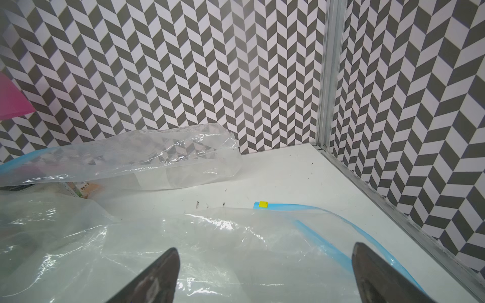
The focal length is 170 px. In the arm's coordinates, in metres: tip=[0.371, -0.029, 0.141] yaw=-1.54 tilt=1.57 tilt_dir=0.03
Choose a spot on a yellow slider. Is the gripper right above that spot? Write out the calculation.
Yellow slider: pixel (263, 204)
Where the gripper would land: below the image
Error right in the image ≈ 0.006 m
Error up in the image ≈ 0.171 m
Image right, in the arm's axes = (cos(yaw), sin(yaw)) = (cos(-1.54), sin(-1.54)) = (0.031, -1.000)
Image up, in the arm's axes = (-sin(yaw), cos(yaw)) = (1.000, 0.031)
Move = error right * image right + error up * image up = 0.006 * (0.031, -1.000) + 0.171 * (1.000, 0.031) = (0.171, -0.001) m
Goal = tip + move = (0.371, -0.029) + (0.171, -0.001) = (0.542, -0.030) m
Length of the move = sqrt(0.171^2 + (-0.001)^2) = 0.171 m
Lined up (within 0.02 m)? 0.171 >= 0.02, so no
